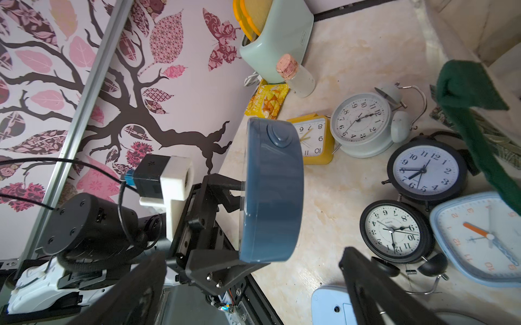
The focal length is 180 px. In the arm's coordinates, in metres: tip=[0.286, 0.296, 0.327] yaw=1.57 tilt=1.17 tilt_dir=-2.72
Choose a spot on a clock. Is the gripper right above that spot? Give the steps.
Clock: at (312, 124)
Going straight down, the gripper lands at: (393, 268)
Gap right in the image ≈ -0.067 m
Gap up in the image ≈ 0.284 m
Image right, in the arm's axes = (cos(yaw), sin(yaw)) = (cos(1.57), sin(1.57)) = (0.001, 1.000)
Image up, in the arm's axes = (-sin(yaw), cos(yaw)) = (-1.000, 0.001)
Move = gap right × image right + gap up × image up = -0.067 × (0.001, 1.000) + 0.284 × (-1.000, 0.001) = (-0.284, -0.067) m
Target = tip + move = (0.286, 0.296) + (-0.284, -0.067) = (0.002, 0.229) m
Distance to move = √((-0.284)² + (-0.067)²) = 0.292 m
Lined up (within 0.02 m)? 0.292 ≥ 0.02, so no
